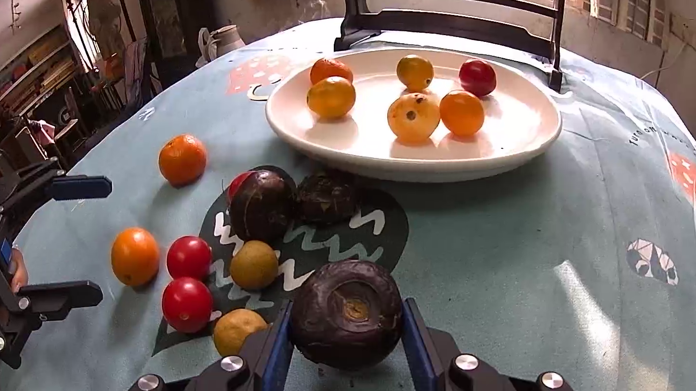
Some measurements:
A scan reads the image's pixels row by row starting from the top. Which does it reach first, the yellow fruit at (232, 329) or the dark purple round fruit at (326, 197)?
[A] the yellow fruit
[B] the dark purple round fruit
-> B
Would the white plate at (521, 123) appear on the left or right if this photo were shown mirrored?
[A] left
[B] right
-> A
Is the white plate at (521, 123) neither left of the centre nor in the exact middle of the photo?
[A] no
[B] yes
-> B
